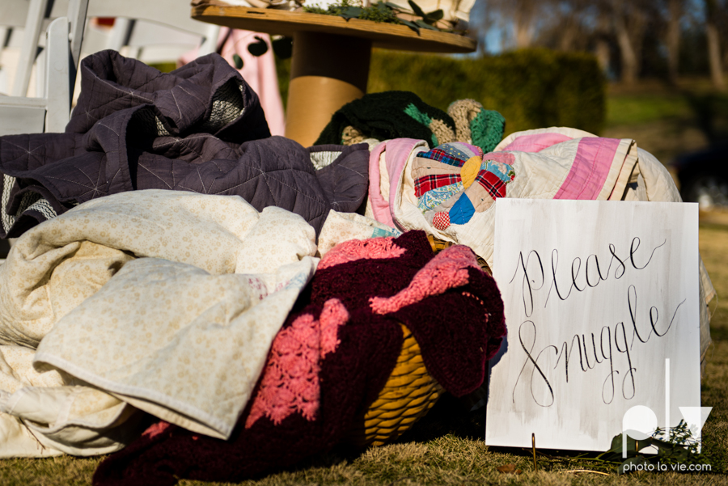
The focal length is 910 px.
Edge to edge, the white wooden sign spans 0.37 m.
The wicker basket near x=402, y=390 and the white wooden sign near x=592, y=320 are 0.38 m apart.
